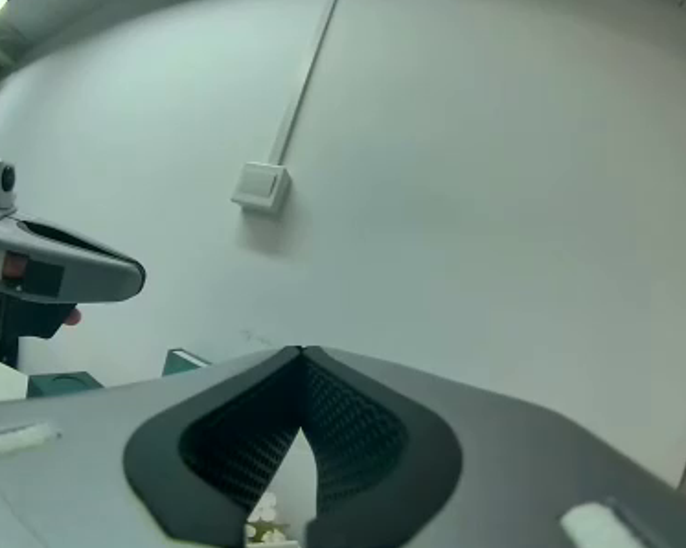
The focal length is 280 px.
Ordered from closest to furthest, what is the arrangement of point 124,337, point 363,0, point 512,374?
point 512,374, point 124,337, point 363,0

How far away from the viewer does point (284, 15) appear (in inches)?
23.01

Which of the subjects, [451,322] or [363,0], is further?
[363,0]

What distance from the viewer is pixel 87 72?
2.336 ft

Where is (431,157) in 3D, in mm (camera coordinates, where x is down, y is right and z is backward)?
(-209, 167, -475)

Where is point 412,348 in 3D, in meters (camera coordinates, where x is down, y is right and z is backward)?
(0.117, 0.109, -0.438)

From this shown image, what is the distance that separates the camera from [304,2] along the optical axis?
0.584m

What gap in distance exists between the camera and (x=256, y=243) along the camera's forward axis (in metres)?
0.493

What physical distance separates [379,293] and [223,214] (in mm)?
335

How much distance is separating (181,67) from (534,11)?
1.071m

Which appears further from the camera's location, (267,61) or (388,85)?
(267,61)

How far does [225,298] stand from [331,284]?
0.198 meters

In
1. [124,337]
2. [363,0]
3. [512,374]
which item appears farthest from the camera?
[363,0]

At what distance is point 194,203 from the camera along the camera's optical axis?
0.523m

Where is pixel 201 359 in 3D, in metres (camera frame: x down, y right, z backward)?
(0.159, -0.243, -0.456)

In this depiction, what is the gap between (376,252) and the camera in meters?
0.465

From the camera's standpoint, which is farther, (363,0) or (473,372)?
(363,0)

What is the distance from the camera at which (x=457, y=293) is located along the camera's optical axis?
441mm

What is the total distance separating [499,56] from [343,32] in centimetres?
39.5

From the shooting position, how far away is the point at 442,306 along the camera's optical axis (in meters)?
0.441

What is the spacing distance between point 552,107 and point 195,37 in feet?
3.435

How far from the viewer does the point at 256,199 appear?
0.458m

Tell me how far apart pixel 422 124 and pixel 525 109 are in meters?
0.231
